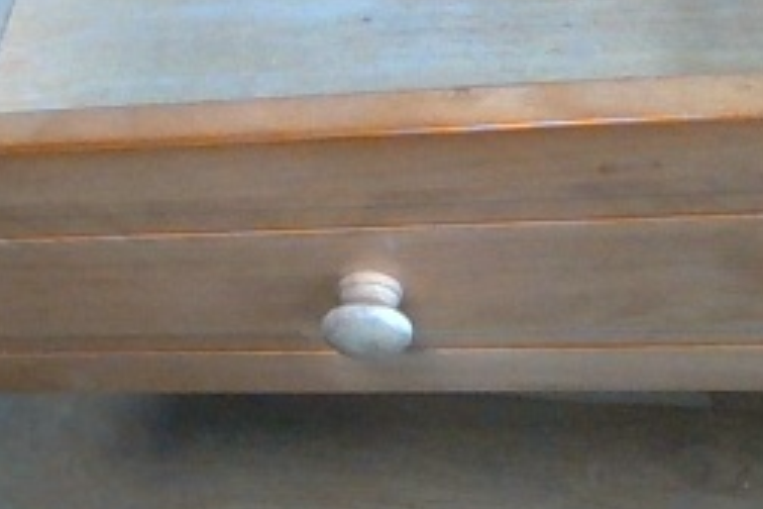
**Question:** width of the round wooden knob in m?
**Answer:** Looks like 0.022 metres.

**Question:** what is distance of the round wooden knob to the camera
I need it in m.
**Answer:** The depth is 0.328 metres.

**Question:** Give me the range from the camera to the drawer at (540,49). I need it in m.
**Answer:** Estimated at 0.429 metres.

